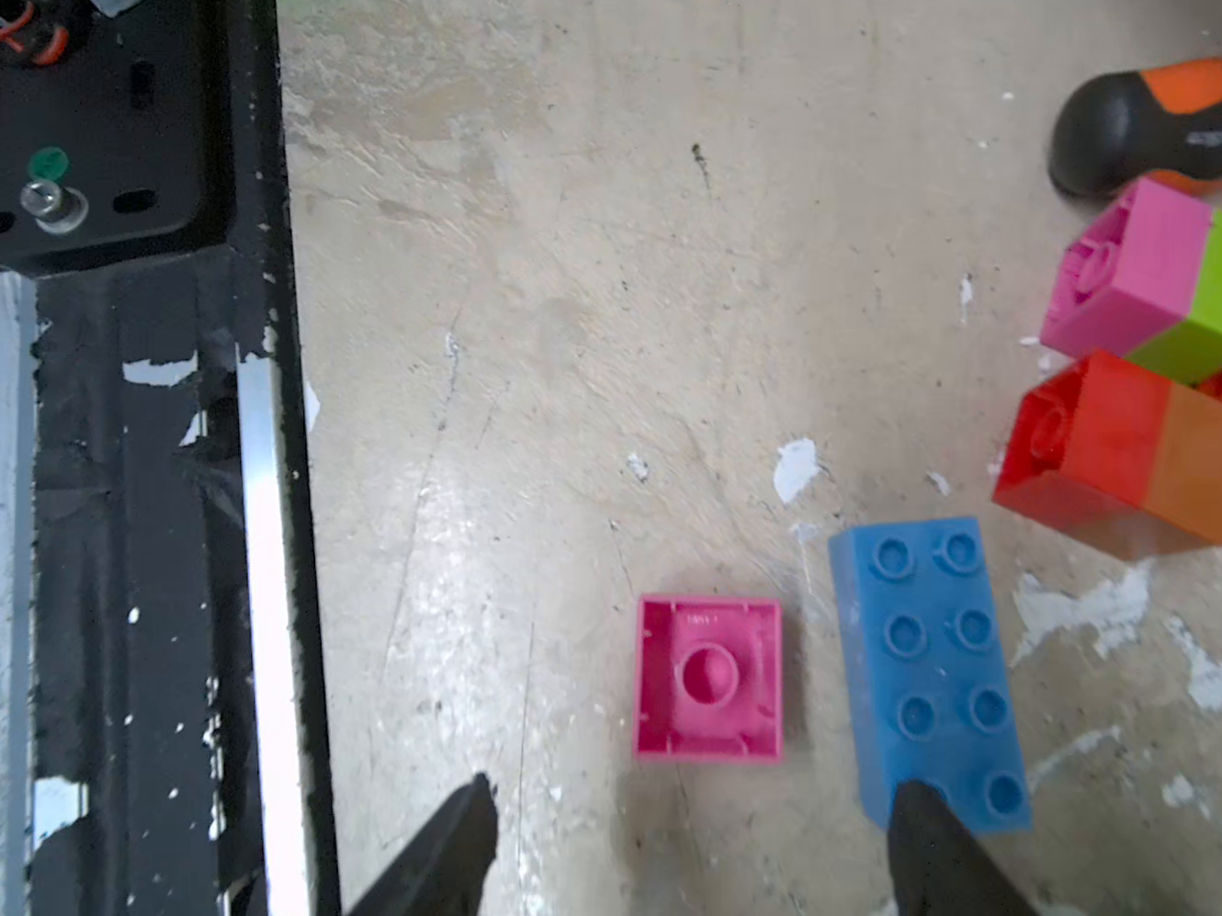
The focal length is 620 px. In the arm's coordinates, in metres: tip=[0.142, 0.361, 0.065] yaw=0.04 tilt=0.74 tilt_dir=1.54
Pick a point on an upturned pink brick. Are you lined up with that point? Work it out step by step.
Upturned pink brick: pixel (707, 682)
Where the gripper would land, going straight down: (679, 774)
Gap right in the picture: about 0.006 m
Gap up in the picture: about 0.017 m
Picture right, in the arm's axes = (cos(yaw), sin(yaw)) = (cos(0.04), sin(0.04)) = (0.999, 0.040)
Picture up, in the arm's axes = (-sin(yaw), cos(yaw)) = (-0.040, 0.999)
Move = gap right * picture right + gap up * picture up = 0.006 * (0.999, 0.040) + 0.017 * (-0.040, 0.999) = (0.005, 0.017) m
Goal = tip + move = (0.142, 0.361) + (0.005, 0.017) = (0.147, 0.378) m
Length of the move = sqrt(0.005^2 + 0.017^2) = 0.018 m
Lined up (within 0.02 m)? 0.018 < 0.02, so yes
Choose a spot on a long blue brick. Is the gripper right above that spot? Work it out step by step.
Long blue brick: pixel (932, 672)
Where the gripper would land, going straight down: (679, 774)
Gap right in the picture: about 0.056 m
Gap up in the picture: about 0.020 m
Picture right, in the arm's axes = (cos(yaw), sin(yaw)) = (cos(0.04), sin(0.04)) = (0.999, 0.040)
Picture up, in the arm's axes = (-sin(yaw), cos(yaw)) = (-0.040, 0.999)
Move = gap right * picture right + gap up * picture up = 0.056 * (0.999, 0.040) + 0.020 * (-0.040, 0.999) = (0.055, 0.022) m
Goal = tip + move = (0.142, 0.361) + (0.055, 0.022) = (0.197, 0.383) m
Length of the move = sqrt(0.055^2 + 0.022^2) = 0.059 m
Lined up (within 0.02 m)? 0.059 >= 0.02, so no
